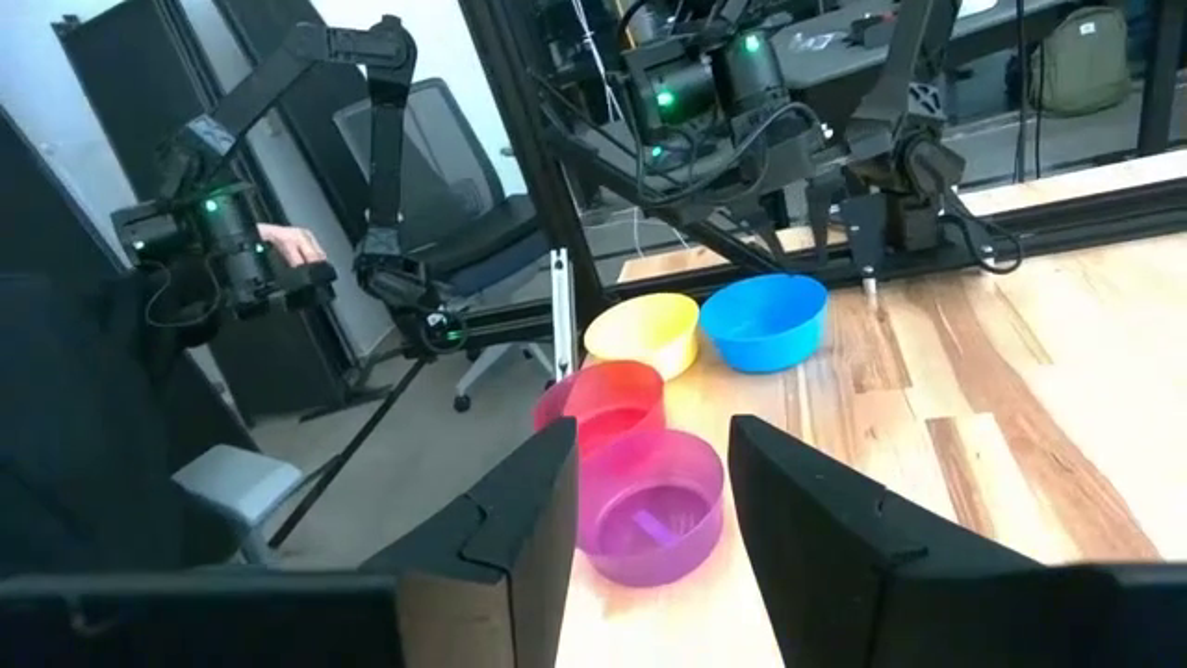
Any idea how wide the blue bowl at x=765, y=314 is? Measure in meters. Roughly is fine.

~0.11 m

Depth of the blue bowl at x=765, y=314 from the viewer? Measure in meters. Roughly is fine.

~0.62 m

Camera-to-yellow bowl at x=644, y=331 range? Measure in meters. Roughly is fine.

~0.64 m

